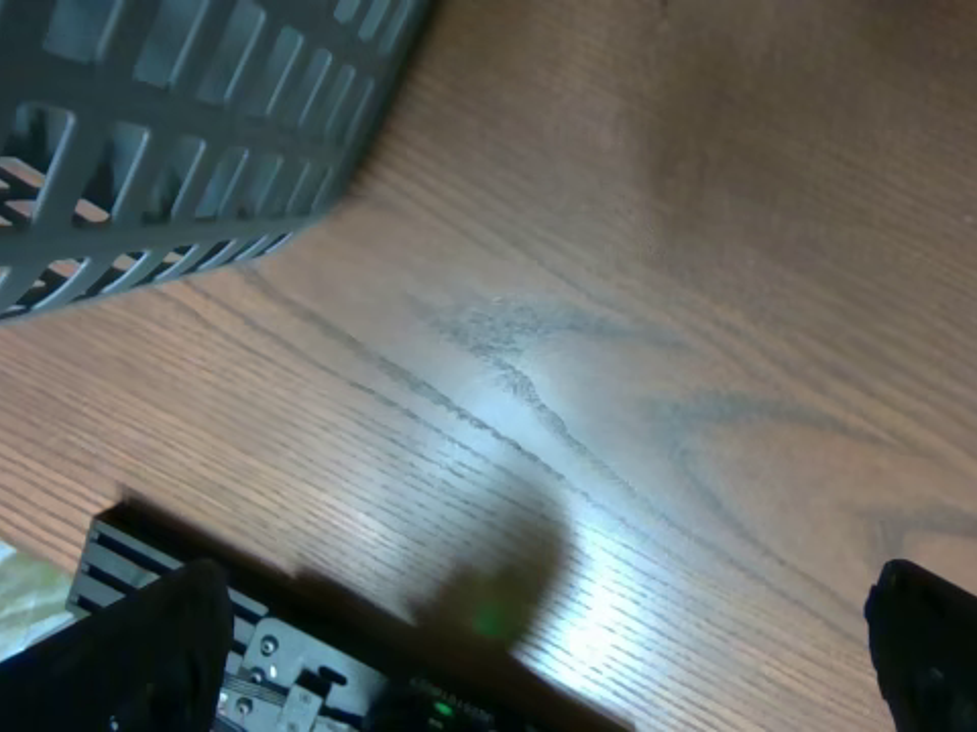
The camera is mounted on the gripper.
With respect to the fingers, the dark grid basket seen at (127, 135) is located on the left.
The dark grid basket seen at (127, 135) lies ahead of the gripper tips, along the gripper axis, by 0.09 m.
The gripper's vertical error to the dark grid basket seen at (127, 135), expressed in its own frame, is 0.05 m up.
